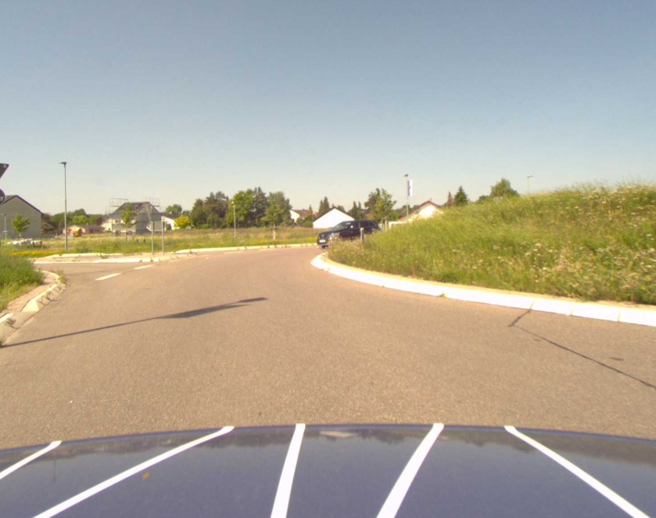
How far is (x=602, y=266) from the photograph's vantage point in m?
6.85

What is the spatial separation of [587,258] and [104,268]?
646 inches

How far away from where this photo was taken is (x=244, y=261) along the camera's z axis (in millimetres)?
17713

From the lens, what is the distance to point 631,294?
589 cm

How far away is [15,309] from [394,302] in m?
7.17

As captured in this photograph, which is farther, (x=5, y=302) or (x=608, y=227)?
(x=608, y=227)

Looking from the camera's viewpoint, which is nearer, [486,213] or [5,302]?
[5,302]

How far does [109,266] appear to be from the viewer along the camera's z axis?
58.1 feet

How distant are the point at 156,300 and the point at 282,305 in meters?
3.04

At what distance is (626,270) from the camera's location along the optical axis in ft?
21.4

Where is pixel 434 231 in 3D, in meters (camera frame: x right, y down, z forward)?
(3.11, -0.84, 12.31)

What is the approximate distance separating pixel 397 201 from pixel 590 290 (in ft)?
107

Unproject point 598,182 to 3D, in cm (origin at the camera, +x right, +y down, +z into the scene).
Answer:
(847, -246, 1333)

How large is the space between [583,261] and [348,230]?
57.6ft

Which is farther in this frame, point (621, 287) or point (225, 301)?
point (225, 301)

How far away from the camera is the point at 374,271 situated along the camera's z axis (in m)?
10.2

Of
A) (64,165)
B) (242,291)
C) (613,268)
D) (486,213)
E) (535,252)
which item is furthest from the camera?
(64,165)

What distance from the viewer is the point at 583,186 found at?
13.2m

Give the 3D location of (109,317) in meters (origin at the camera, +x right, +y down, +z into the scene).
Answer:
(-4.01, 1.05, 7.32)

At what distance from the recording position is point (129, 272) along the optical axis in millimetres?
14416

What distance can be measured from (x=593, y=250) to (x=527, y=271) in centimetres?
136

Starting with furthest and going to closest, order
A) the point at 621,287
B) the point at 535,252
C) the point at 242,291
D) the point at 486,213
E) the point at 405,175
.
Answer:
the point at 405,175 → the point at 486,213 → the point at 242,291 → the point at 535,252 → the point at 621,287

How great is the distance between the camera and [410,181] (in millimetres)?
40446
